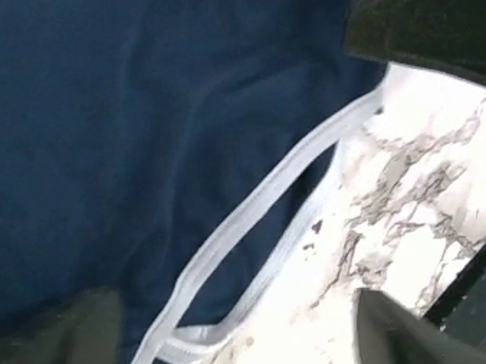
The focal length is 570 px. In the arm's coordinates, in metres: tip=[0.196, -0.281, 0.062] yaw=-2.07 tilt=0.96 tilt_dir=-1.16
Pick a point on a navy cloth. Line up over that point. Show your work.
Navy cloth: pixel (145, 33)
Spot straight below the gripper: (160, 276)
Error right in the picture: about -0.004 m
Error up in the picture: about 0.072 m
Picture right, in the arm's axes = (cos(yaw), sin(yaw)) = (cos(-2.07), sin(-2.07)) = (-0.479, -0.878)
Picture up, in the arm's axes = (-sin(yaw), cos(yaw)) = (0.878, -0.479)
Move = error right * picture right + error up * picture up = -0.004 * (-0.479, -0.878) + 0.072 * (0.878, -0.479) = (0.065, -0.031) m
Target = tip + move = (0.196, -0.281) + (0.065, -0.031) = (0.261, -0.312) m
Length of the move = sqrt(0.065^2 + (-0.031)^2) = 0.072 m
Lined up before moving (within 0.02 m)? 0.072 >= 0.02, so no
